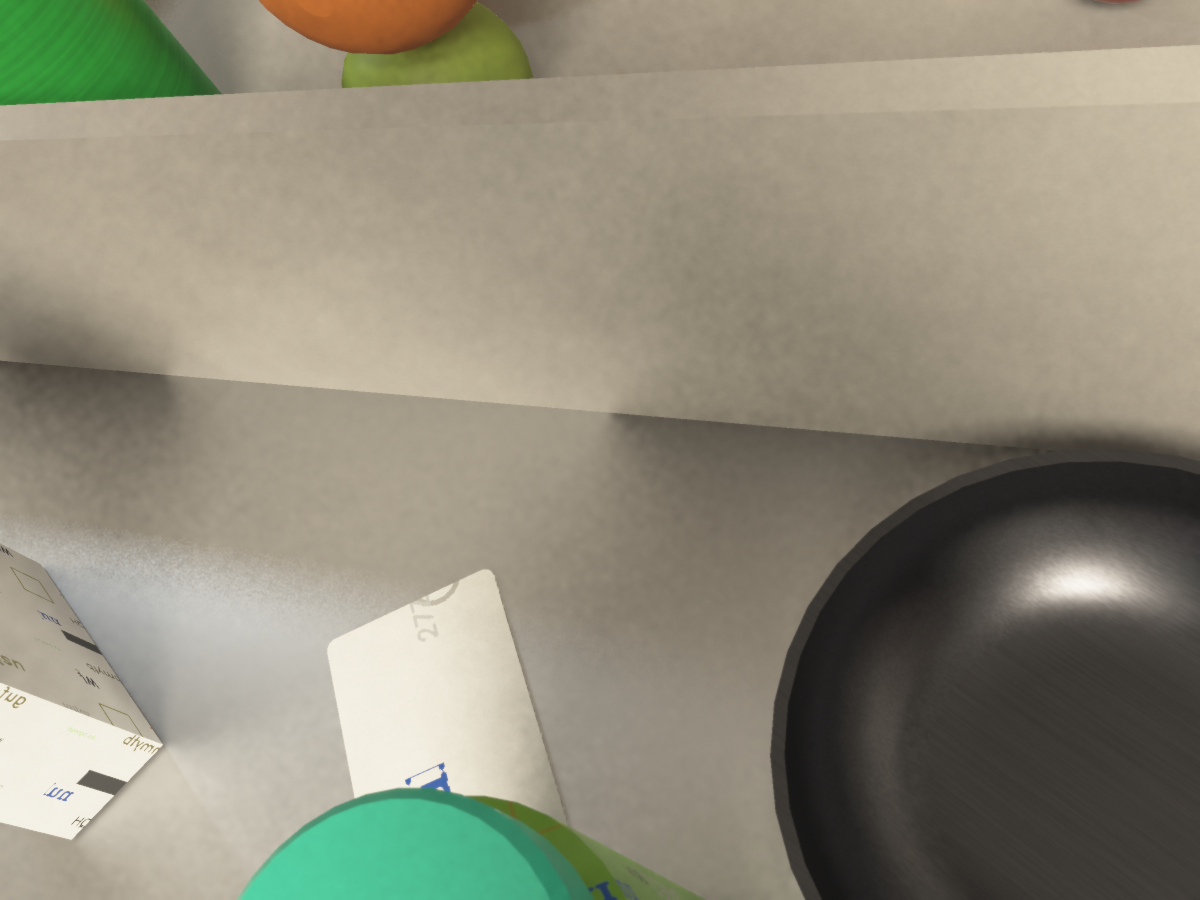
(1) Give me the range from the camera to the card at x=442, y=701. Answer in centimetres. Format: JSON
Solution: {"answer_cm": 30.2}
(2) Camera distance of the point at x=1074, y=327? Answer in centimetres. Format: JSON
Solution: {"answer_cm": 23.2}
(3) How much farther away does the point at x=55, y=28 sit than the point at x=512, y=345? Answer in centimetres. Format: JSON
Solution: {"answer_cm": 5.2}
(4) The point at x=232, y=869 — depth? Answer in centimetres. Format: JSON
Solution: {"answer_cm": 30.0}
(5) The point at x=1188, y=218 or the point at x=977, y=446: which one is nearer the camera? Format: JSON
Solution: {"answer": "point at x=1188, y=218"}
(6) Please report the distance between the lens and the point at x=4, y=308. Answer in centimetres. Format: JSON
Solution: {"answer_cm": 38.6}
